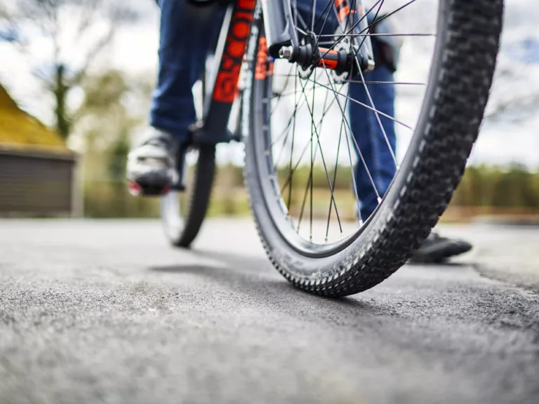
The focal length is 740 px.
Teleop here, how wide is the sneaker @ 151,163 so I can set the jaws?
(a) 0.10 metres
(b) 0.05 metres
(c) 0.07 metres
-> (a) 0.10 metres
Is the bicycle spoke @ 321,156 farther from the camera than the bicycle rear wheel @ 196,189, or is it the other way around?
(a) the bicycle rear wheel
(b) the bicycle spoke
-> (a) the bicycle rear wheel
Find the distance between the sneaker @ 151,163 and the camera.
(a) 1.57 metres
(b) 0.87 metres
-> (a) 1.57 metres
